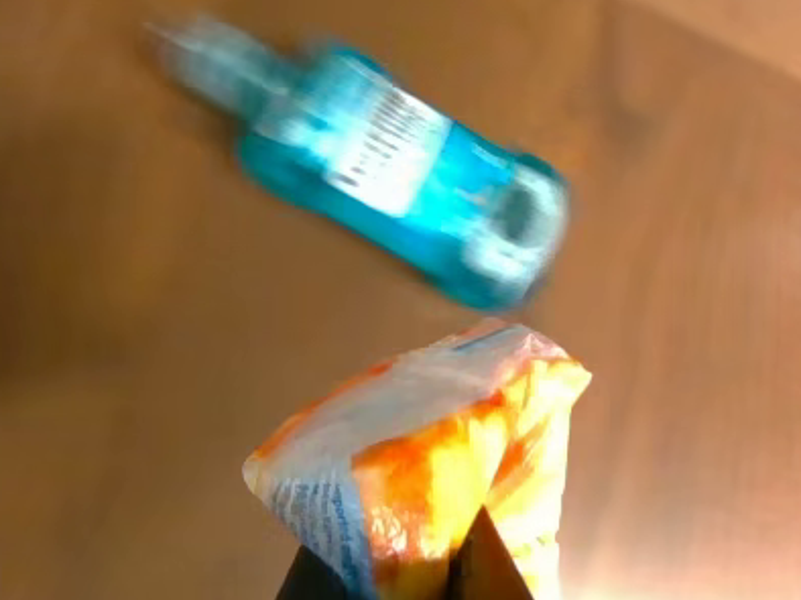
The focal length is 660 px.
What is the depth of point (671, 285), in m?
0.352
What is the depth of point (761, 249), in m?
0.377
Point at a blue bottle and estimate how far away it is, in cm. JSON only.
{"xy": [393, 171], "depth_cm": 27.5}
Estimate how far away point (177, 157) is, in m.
0.283
